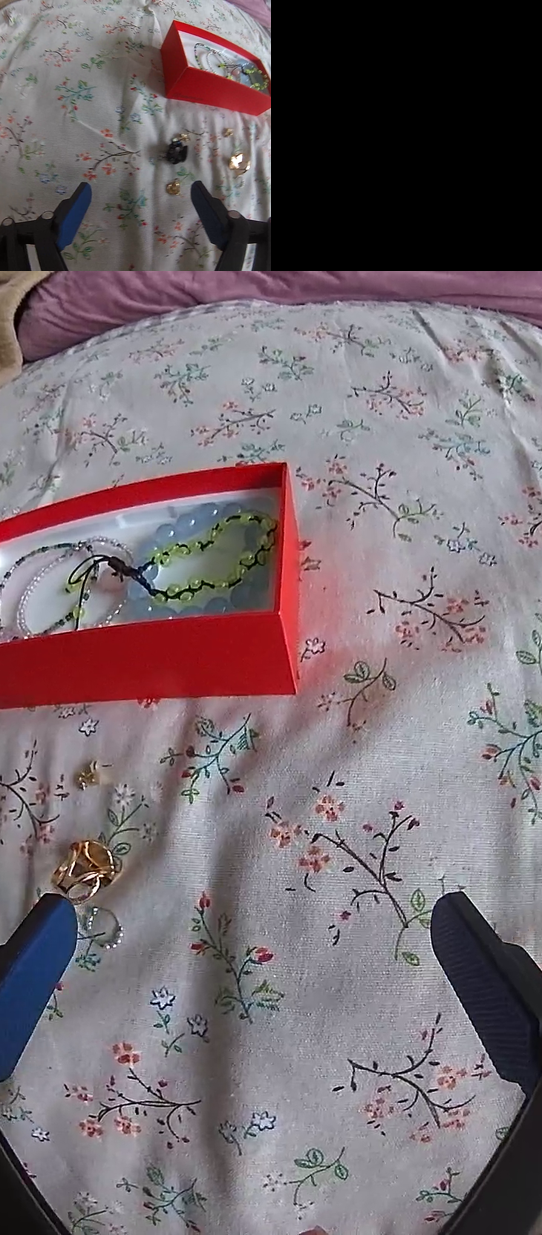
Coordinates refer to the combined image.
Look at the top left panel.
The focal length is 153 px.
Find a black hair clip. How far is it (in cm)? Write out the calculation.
Location: (176, 153)
Edges: (173, 164), (181, 141)
Size in pixels = √((181 − 173)² + (164 − 141)²) = 24 px
Actual size ≈ 2.5 cm
Depth = focal length × actual size ÷ size in pixels = 153 × 2.5 ÷ 24 = 15.9 cm
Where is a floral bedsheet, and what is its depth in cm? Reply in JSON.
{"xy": [58, 104], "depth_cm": 14.2}
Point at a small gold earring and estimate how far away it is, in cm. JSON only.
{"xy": [173, 189], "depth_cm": 14.8}
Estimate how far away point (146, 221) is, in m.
0.130
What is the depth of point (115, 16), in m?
0.194
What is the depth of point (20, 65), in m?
0.147
